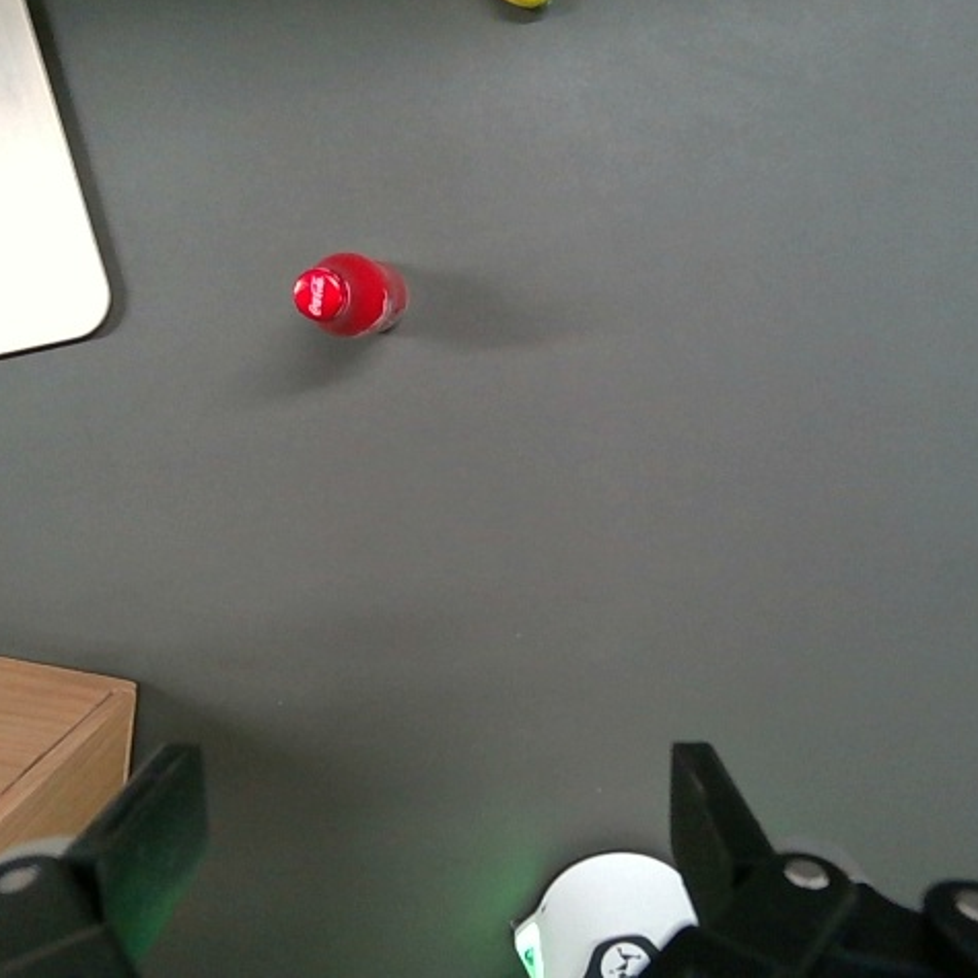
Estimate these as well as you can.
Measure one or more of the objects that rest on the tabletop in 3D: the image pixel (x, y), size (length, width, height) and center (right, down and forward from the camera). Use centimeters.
- red bottle: [348, 295]; [5.4, 5.0, 14.6]; [-8.7, -13.0, 53.3] cm

